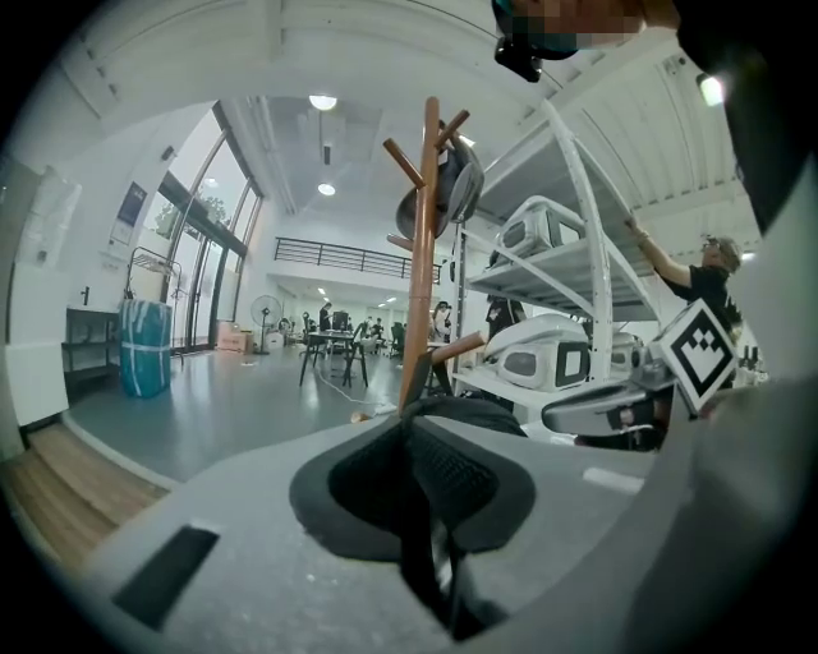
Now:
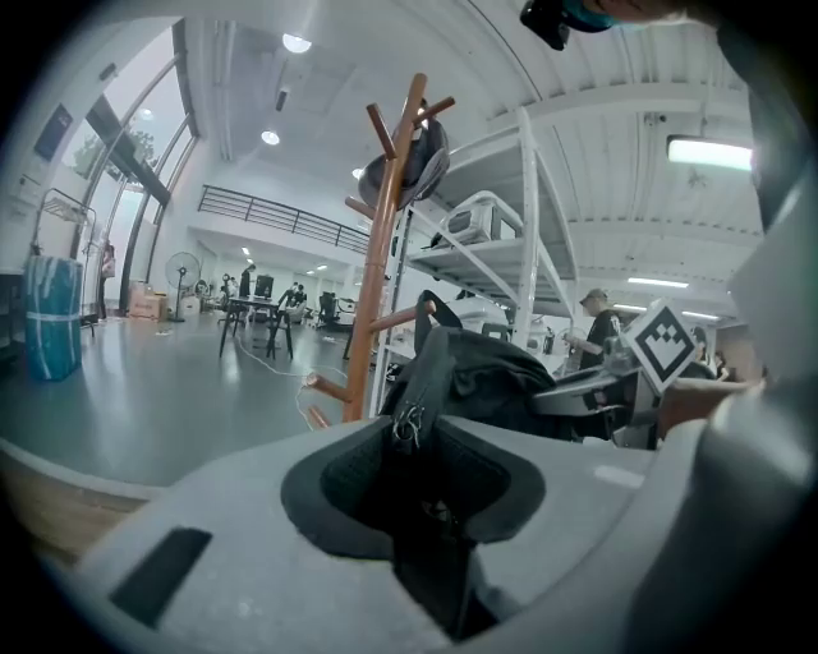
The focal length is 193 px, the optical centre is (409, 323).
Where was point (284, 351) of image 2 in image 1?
[359, 380]
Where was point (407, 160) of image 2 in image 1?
[437, 185]
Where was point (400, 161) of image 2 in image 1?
[430, 188]
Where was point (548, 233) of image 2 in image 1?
[614, 226]
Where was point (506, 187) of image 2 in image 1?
[556, 186]
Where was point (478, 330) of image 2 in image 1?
[553, 351]
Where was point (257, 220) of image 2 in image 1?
[328, 263]
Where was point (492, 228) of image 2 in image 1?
[551, 234]
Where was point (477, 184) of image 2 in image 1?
[525, 191]
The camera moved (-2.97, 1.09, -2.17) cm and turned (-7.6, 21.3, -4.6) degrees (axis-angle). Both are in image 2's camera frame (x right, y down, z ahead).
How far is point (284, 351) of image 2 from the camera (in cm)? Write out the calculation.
Same point in image 1: (359, 380)
Lens distortion: too large to triangulate
Depth by eye ≈ 264.5 cm
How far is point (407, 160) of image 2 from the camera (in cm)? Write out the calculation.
Same point in image 1: (437, 185)
Lens distortion: too large to triangulate
Depth by eye ≈ 27.2 cm
